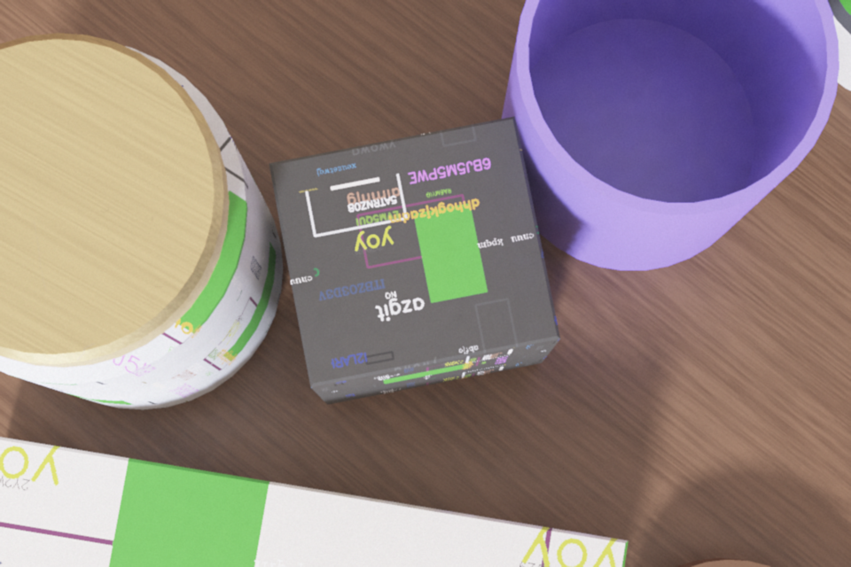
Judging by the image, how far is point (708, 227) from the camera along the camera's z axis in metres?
0.481

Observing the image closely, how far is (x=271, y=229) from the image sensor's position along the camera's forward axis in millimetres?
517

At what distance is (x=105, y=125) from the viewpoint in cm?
42.0

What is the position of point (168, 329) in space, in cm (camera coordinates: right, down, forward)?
(-6.0, 1.1, 43.0)

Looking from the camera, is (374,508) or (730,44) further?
(730,44)

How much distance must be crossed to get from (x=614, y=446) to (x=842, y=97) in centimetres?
12.8

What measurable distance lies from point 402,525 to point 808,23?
0.174 m

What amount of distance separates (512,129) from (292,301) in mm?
109

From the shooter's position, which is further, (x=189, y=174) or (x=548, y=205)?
(x=548, y=205)

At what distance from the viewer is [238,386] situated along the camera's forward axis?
0.551 metres

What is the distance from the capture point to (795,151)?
17.79 inches

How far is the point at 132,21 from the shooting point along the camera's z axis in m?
0.564

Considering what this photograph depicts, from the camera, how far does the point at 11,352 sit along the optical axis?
41.4 centimetres

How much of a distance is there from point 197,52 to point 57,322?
6.66 inches

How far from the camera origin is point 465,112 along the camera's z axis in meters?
0.561

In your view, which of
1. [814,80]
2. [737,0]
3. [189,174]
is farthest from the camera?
[737,0]

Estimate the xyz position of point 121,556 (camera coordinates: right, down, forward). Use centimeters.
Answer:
(-8.4, 7.6, 50.7)

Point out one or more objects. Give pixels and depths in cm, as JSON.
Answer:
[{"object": "jar", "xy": [125, 229], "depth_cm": 41.7}]
